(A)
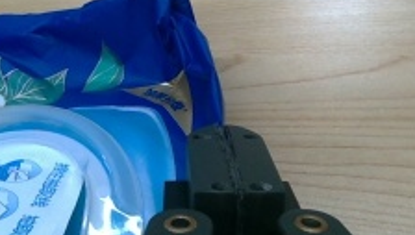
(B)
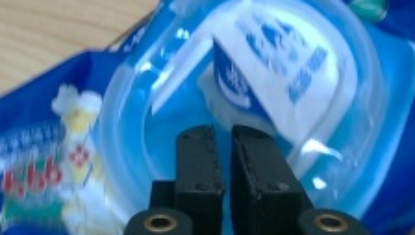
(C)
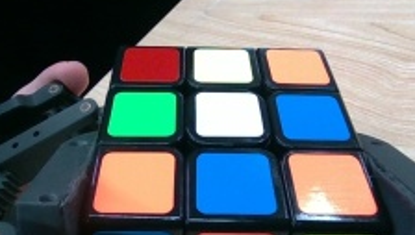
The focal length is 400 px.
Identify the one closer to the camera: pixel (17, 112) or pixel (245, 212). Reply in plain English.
Comparing how far pixel (17, 112) and pixel (245, 212) are from the camera, the nearer is pixel (245, 212).
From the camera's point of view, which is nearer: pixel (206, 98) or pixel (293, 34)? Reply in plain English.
Looking at pixel (206, 98) and pixel (293, 34), the camera sits closer to pixel (206, 98).
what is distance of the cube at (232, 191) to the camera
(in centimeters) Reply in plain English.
The cube at (232, 191) has a depth from the camera of 7.9 cm.
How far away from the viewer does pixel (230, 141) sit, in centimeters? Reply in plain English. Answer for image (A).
Looking through the camera, pixel (230, 141) is about 10.0 cm away.
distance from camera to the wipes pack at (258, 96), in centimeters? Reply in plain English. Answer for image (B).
Looking through the camera, the wipes pack at (258, 96) is about 9.9 cm away.
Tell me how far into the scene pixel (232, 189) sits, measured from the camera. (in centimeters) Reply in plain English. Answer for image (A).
Seen from the camera, pixel (232, 189) lies at a depth of 7.9 cm.
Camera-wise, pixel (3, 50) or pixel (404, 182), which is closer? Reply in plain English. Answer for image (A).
Checking pixel (3, 50) against pixel (404, 182), the one with less depth is pixel (404, 182).
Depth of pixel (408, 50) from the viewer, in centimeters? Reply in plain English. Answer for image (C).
Pixel (408, 50) is at a depth of 27.4 cm.
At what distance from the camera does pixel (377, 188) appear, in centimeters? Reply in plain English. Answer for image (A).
Pixel (377, 188) appears at a camera distance of 13.7 cm.
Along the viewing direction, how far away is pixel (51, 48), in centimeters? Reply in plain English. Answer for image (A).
The depth of pixel (51, 48) is 16.1 cm.
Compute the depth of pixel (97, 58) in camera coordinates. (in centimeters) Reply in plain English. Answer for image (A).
The camera is separated from pixel (97, 58) by 16.2 cm.
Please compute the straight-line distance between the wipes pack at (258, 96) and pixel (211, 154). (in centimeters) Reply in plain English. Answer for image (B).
The distance of the wipes pack at (258, 96) from pixel (211, 154) is about 2.0 cm.
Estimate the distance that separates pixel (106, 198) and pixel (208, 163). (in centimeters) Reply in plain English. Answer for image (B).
The straight-line distance between pixel (106, 198) and pixel (208, 163) is 3.8 cm.
